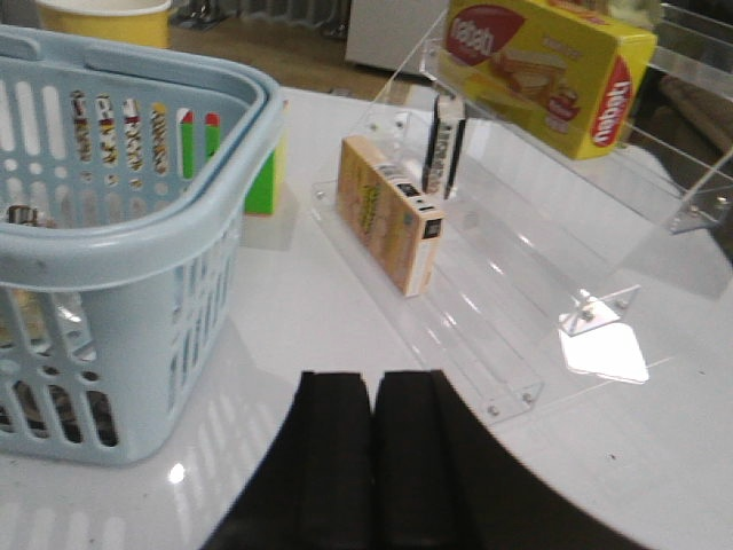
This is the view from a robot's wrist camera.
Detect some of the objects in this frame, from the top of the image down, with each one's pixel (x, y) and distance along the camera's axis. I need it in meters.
- yellow tea box: [569, 73]; 0.408 m
- blue plastic basket: [142, 163]; 0.416 m
- green and yellow box: [262, 198]; 0.571 m
- yellow tea box: [396, 222]; 0.483 m

